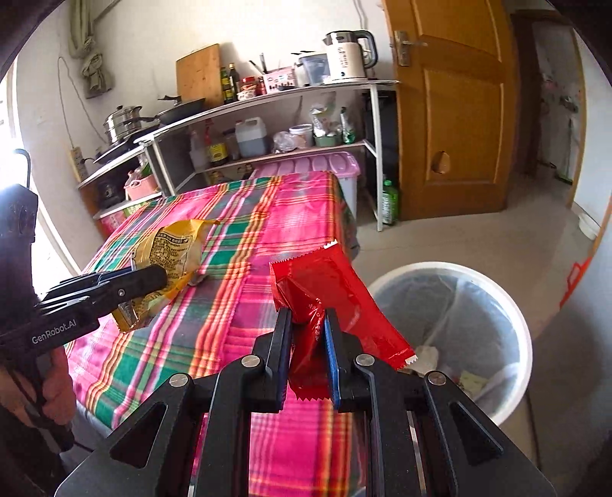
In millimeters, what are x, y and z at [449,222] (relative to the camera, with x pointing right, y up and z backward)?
(796, 193, -1112)

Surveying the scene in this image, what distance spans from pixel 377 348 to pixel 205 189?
0.578 metres

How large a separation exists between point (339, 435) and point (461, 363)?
0.282 m

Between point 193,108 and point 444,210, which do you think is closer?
point 193,108

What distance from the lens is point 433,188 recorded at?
1049mm

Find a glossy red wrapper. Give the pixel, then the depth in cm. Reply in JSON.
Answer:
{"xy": [329, 291], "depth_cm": 13.6}

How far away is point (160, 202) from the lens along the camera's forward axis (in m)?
0.570

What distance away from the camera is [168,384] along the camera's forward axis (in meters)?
0.060

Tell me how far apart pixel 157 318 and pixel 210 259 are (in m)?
0.116

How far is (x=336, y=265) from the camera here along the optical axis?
5.83 inches

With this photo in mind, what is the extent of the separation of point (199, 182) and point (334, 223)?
122.5 cm

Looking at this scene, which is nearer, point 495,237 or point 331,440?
point 331,440

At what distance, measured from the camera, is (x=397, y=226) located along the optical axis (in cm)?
116.0

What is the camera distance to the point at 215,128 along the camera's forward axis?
1.129 m

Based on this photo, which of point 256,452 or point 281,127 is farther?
point 281,127

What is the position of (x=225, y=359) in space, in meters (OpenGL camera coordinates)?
(-0.073, -0.095, -0.195)

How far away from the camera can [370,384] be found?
0.219ft

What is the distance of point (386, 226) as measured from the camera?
116.5cm
